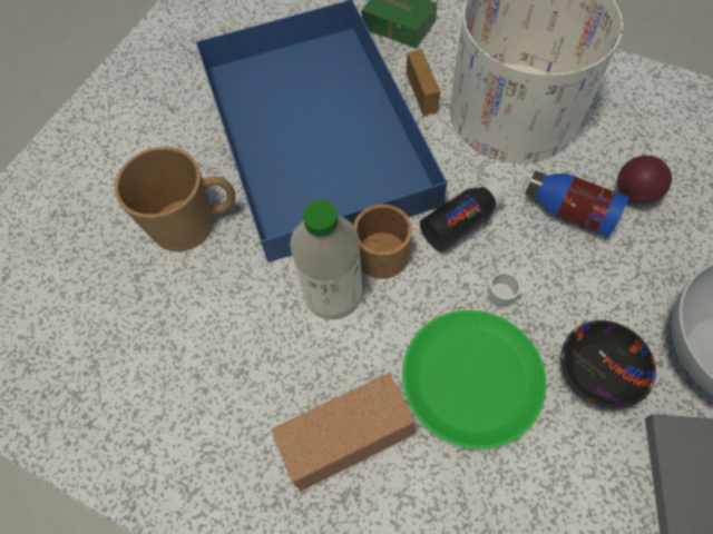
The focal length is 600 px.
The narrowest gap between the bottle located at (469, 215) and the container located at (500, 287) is 0.058 metres.
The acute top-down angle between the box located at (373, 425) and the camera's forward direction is 68°.
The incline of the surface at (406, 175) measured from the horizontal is 0°.
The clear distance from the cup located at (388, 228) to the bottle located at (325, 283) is 0.009 metres.
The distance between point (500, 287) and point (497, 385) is 0.108 metres.
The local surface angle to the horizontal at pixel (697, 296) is 57°.
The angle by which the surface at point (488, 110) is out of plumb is 0°.
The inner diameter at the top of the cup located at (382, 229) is 0.055 metres.
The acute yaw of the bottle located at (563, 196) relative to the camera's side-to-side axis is 29°.
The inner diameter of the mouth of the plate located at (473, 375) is 0.136 metres.
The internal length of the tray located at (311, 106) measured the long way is 0.316 metres.
